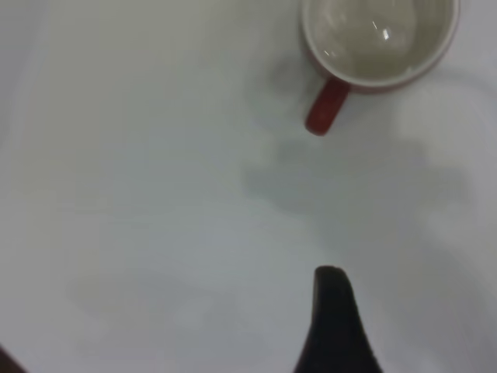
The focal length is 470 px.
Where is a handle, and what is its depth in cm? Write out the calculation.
Position in the image: (334, 93)
Opposite edges: (316, 101), (337, 112)
Size in pixels = sqrt((337 - 316)^2 + (112 - 101)^2) = 24 px
True size: about 1.6 cm
Distance from the camera = focal length * true size / size in pixels = 470 * 1.6 / 24 = 31.3 cm
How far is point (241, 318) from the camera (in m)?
0.413
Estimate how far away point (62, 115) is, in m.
0.409
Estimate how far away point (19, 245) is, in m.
0.444
